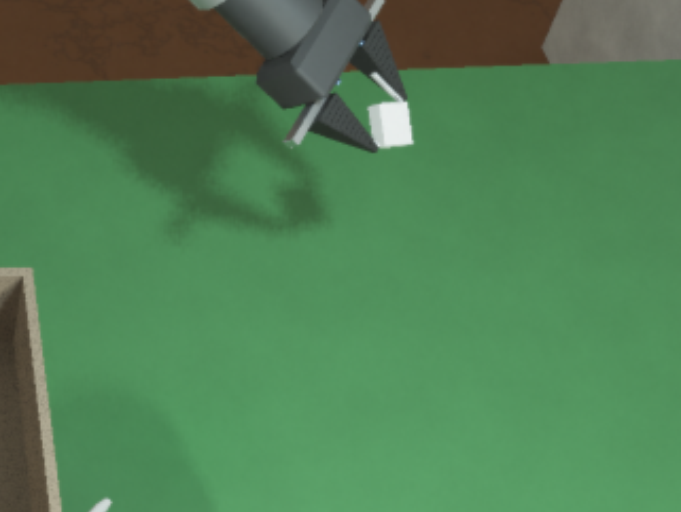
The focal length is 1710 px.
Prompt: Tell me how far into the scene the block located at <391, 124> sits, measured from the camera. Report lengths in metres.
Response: Approx. 1.13m

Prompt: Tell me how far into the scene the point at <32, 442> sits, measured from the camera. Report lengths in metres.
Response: Approx. 1.09m

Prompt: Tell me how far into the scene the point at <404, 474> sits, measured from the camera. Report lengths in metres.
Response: Approx. 1.19m

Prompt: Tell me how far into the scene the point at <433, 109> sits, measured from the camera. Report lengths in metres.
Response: Approx. 1.45m

